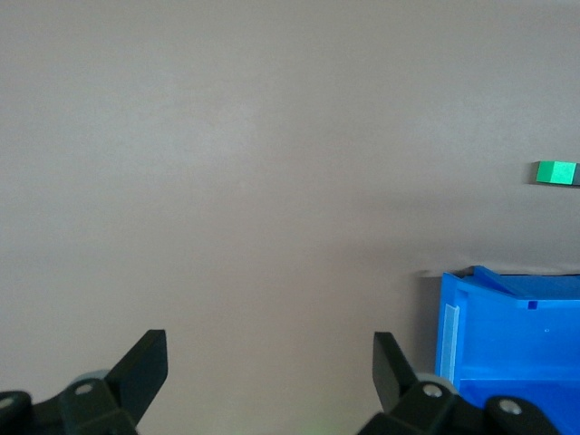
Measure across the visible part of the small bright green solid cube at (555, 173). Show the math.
True span ≈ 3.5 cm
Opposite edges: (555, 183), (557, 162)
Span in the image = sqrt((557 - 555)^2 + (183 - 162)^2) = 21 px
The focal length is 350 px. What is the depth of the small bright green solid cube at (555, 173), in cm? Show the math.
Distance from the camera = focal length * true span / span in the image = 350 * 3.5 / 21 = 58.3 cm
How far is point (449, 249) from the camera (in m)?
0.617
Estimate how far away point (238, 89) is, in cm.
58.2
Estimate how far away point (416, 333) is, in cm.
64.5
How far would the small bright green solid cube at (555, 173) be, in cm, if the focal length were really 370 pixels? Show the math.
Distance from the camera = focal length * true span / span in the image = 370 * 3.5 / 21 = 61.7 cm
